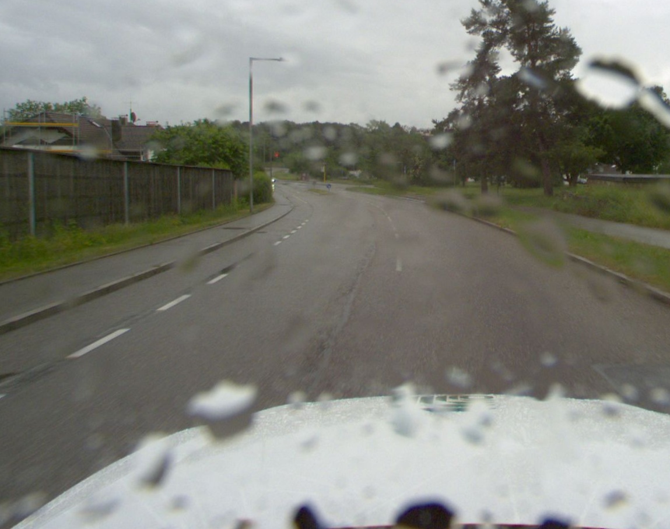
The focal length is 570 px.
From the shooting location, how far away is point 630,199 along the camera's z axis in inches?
779

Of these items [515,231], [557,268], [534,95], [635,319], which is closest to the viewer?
[635,319]

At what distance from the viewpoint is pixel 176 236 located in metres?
17.7

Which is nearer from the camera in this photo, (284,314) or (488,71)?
(284,314)

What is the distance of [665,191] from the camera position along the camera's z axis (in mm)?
20742

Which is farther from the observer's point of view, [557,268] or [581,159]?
[581,159]

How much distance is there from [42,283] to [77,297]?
128 centimetres

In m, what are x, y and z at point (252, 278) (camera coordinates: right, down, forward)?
(-1.33, 0.20, 10.53)

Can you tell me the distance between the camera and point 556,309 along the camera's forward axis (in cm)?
669

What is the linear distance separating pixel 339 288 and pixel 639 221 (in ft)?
41.4

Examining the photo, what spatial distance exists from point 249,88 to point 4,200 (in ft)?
60.5

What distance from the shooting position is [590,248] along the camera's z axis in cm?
1046

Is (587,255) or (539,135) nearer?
(587,255)

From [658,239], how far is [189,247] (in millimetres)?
11330

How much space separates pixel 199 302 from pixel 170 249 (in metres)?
6.82

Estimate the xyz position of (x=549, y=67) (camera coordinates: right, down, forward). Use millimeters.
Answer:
(14210, -12799, 34307)

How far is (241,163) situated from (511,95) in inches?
690

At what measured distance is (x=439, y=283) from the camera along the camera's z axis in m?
8.79

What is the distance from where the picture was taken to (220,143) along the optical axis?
35.8 m

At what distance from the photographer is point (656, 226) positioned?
15618mm

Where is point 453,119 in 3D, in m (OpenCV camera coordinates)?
(10.57, -12.56, 47.75)

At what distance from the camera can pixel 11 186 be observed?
13577 millimetres

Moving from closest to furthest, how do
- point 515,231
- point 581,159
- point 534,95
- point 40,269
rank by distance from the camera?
point 40,269, point 515,231, point 581,159, point 534,95
